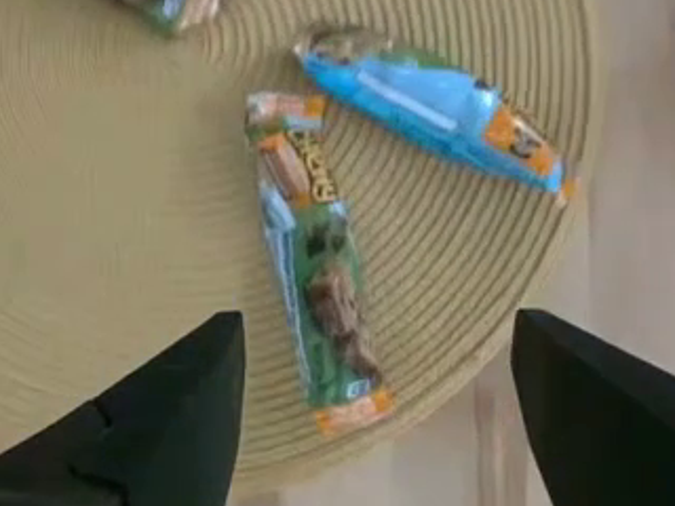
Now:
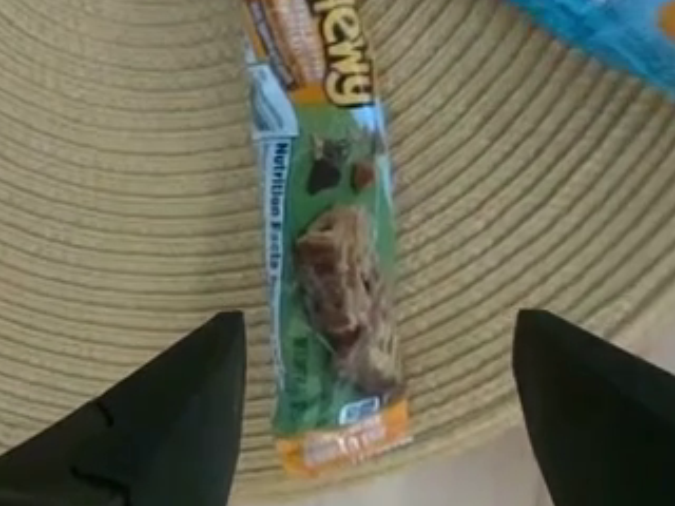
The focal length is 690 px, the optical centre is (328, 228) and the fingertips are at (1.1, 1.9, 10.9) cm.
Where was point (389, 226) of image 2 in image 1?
[359, 270]
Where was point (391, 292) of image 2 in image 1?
[365, 314]
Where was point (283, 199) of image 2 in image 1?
[292, 264]
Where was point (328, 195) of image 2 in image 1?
[319, 256]
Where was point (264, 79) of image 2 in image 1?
[272, 196]
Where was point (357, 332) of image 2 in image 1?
[350, 334]
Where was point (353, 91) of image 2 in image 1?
[327, 194]
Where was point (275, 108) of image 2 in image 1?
[279, 213]
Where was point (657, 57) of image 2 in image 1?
[486, 156]
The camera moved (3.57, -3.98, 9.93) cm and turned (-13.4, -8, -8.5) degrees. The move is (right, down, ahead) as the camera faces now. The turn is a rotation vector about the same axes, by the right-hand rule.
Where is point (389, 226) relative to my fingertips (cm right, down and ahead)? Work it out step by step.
Match in image 1: (359, 270)
Lens distortion: small
Corrected for the turn = (359, 270) rotated by (13.4, 8, 8.5) degrees = (463, 119)
Parallax in y = 119 - 226 = -107 px
Pixels from centre = 119 - 228 = -109 px
Depth = (focal length · move down - pixels from centre · move ahead) / parallax = (690 · (-3.98) - (-109) · 9.93) / (-107) = (-2746.2 - (-1082.37)) / (-107) = -1663.83 / (-107) = 15.5 cm
Right of the camera = (x - centre x) · depth / focal length = (389 - 328) · 15.5 / 690 = 1.4 cm
Down from the camera = (y - centre y) · depth / focal length = (226 - 228) · 15.5 / 690 = 0.0 cm
From the fingertips = (right, down, depth) - fingertips = (1.4, 0.0, 15.5) - (1.1, 1.9, 10.9) = (0.3, -1.9, 4.6) cm
If I closed now, would that point be between the fingertips? no
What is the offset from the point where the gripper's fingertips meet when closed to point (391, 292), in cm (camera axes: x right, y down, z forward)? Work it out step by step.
Match in image 1: (365, 314)
Lens distortion: small
Corrected for the turn = (365, 314) rotated by (13.4, 8, 8.5) degrees = (462, 164)
Parallax in y = 164 - 292 = -128 px
Pixels from centre = 164 - 228 = -64 px
Depth = (focal length · move down - pixels from centre · move ahead) / parallax = (690 · (-3.98) - (-64) · 9.93) / (-128) = (-2746.2 - (-635.52)) / (-128) = -2110.68 / (-128) = 16.5 cm
Right of the camera = (x - centre x) · depth / focal length = (391 - 328) · 16.5 / 690 = 1.5 cm
Down from the camera = (y - centre y) · depth / focal length = (292 - 228) · 16.5 / 690 = 1.5 cm
From the fingertips = (right, down, depth) - fingertips = (1.5, 1.5, 16.5) - (1.1, 1.9, 10.9) = (0.4, -0.4, 5.6) cm
If I closed now, would that point be between the fingertips? no
